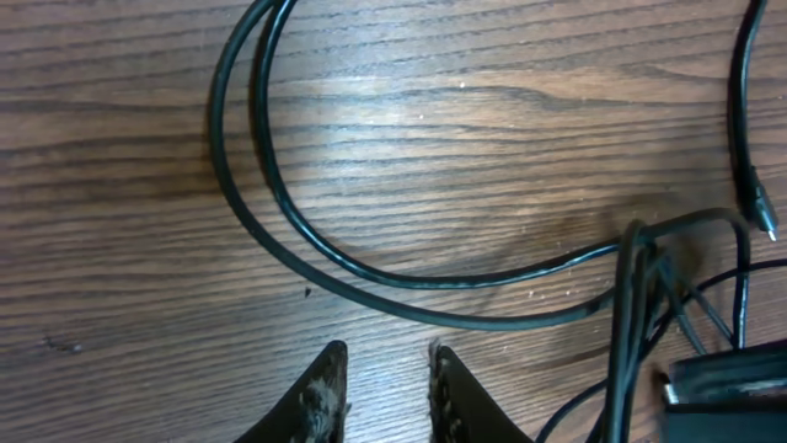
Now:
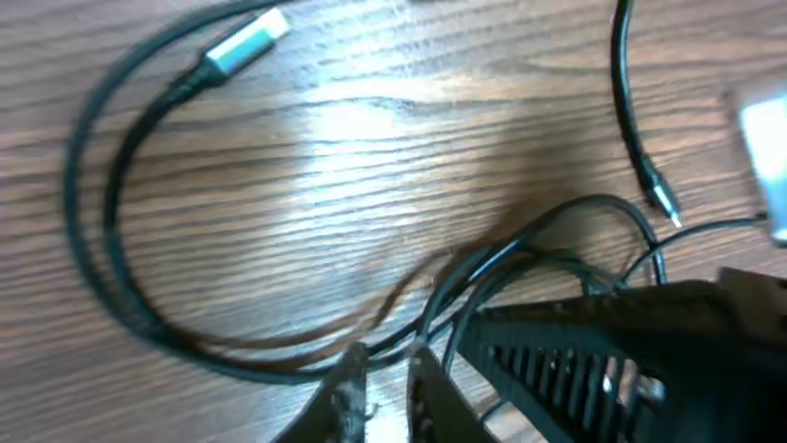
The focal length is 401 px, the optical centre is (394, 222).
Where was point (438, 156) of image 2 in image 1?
[563, 151]
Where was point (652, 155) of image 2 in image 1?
[756, 168]
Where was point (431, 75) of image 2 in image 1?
[567, 71]
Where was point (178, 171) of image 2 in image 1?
[333, 142]
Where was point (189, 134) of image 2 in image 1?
[348, 107]
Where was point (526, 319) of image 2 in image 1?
moved
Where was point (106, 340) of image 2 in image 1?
[245, 301]
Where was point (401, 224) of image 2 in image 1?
[521, 214]
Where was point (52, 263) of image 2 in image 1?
[209, 221]
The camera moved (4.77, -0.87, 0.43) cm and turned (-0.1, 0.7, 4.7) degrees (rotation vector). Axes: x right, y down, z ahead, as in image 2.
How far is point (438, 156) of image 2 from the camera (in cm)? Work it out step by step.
Match in image 1: (563, 151)
Lens distortion: small
Without the rotation = (563, 151) rotated by (0.1, -0.7, -4.7) degrees = (551, 137)
Disparity in x = 551 - 438 = 113 px
Pixels from centre = 551 - 394 = 157 px
Depth = (focal length * move right - pixels from centre * move ahead) / disparity = (401 * 4.77 - 157 * 0.43) / 113 = (1912.77 - 67.51) / 113 = 1845.26 / 113 = 16.3 cm
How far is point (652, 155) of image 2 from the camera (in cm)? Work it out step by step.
Match in image 1: (756, 168)
Lens distortion: small
Without the rotation = (756, 168) rotated by (0.1, -0.7, -4.7) degrees = (742, 139)
Disparity in x = 742 - 652 = 90 px
Pixels from centre = 742 - 394 = 348 px
Depth = (focal length * move right - pixels from centre * move ahead) / disparity = (401 * 4.77 - 348 * 0.43) / 90 = (1912.77 - 149.64) / 90 = 1763.13 / 90 = 19.6 cm
